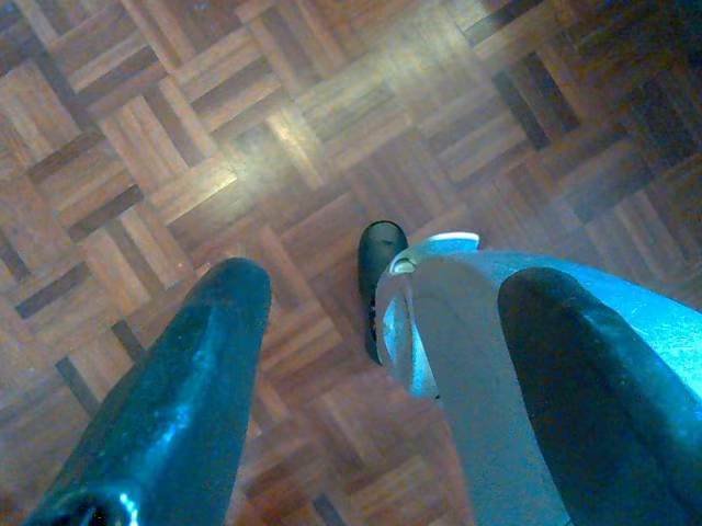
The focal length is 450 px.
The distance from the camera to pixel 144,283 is 62.6 cm.
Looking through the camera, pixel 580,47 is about 62.8 cm away.
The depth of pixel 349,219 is 62.7 cm.
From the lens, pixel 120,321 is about 62.7 cm away.
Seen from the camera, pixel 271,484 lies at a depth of 64.2 cm.
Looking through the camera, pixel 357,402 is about 64.1 cm away.
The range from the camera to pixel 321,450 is 64.2 cm.
